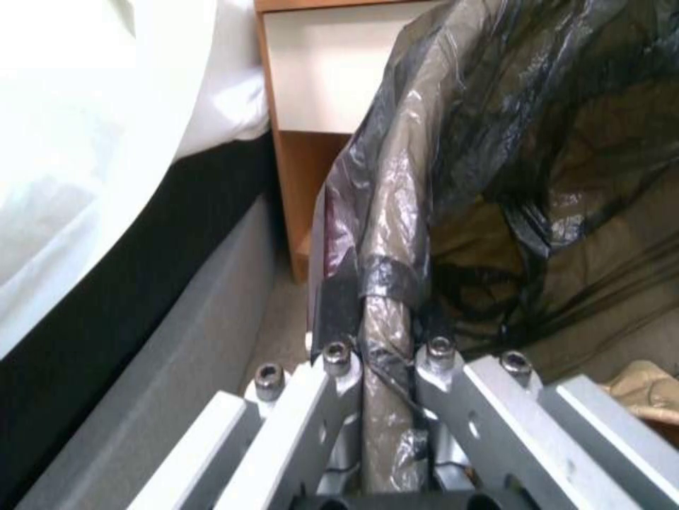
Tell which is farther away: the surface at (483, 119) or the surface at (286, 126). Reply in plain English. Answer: Looks like the surface at (286, 126).
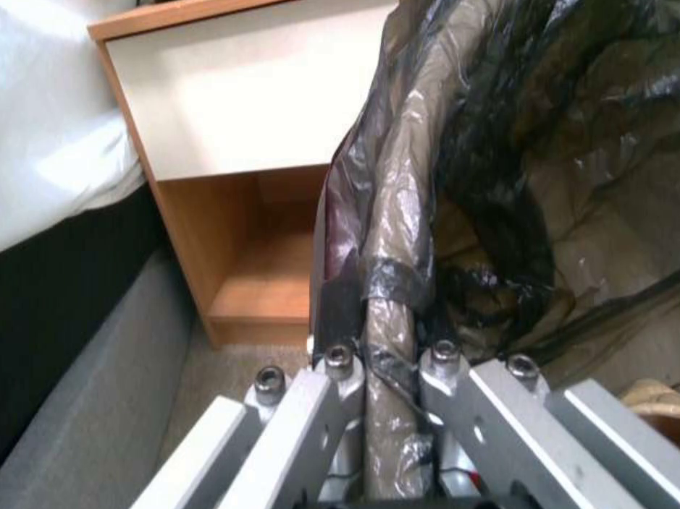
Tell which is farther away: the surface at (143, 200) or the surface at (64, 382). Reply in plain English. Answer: Looks like the surface at (143, 200).
